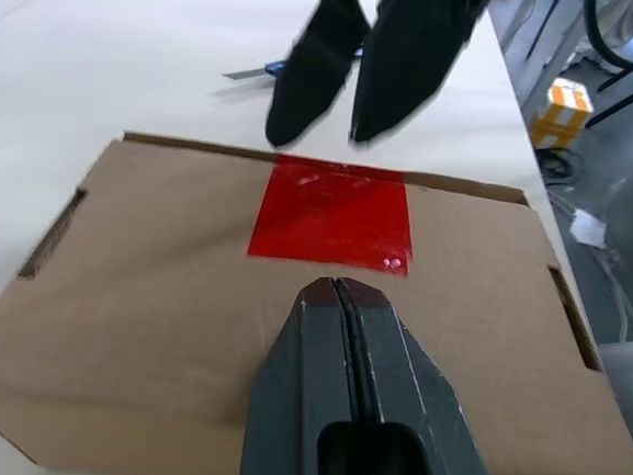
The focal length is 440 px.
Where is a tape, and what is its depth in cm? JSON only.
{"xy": [331, 214], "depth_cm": 13.0}
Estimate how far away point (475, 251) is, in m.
0.12
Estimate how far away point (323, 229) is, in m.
0.12
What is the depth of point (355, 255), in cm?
11.9
